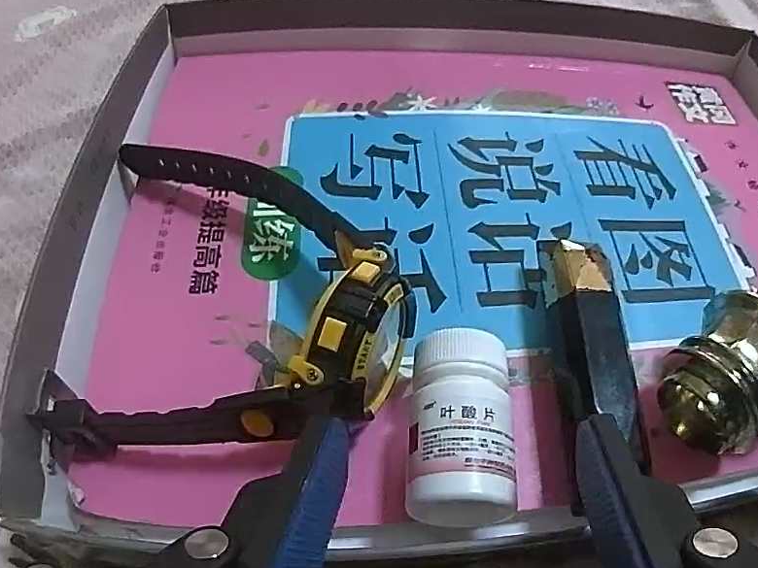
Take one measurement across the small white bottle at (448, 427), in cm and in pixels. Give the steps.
Physical span ~ 2.4 cm
Opposite edges: (411, 427), (511, 427)
Span in pixels = 511 - 411 = 100 px
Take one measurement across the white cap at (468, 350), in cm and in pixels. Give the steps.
Physical span ~ 2.3 cm
Opposite edges: (415, 350), (505, 350)
Span in pixels = 505 - 415 = 90 px
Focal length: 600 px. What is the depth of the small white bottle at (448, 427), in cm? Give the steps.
Depth = focal length * physical span / span in pixels = 600 * 2.4 / 100 = 14.4 cm
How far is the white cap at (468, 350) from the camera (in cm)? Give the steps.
Depth = focal length * physical span / span in pixels = 600 * 2.3 / 90 = 15.3 cm
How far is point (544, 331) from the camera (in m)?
0.184
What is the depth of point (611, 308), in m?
0.166
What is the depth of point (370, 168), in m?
0.217
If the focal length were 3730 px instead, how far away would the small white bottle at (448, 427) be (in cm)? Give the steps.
Depth = focal length * physical span / span in pixels = 3730 * 2.4 / 100 = 89.5 cm
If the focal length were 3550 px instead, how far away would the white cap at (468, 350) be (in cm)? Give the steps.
Depth = focal length * physical span / span in pixels = 3550 * 2.3 / 90 = 90.7 cm
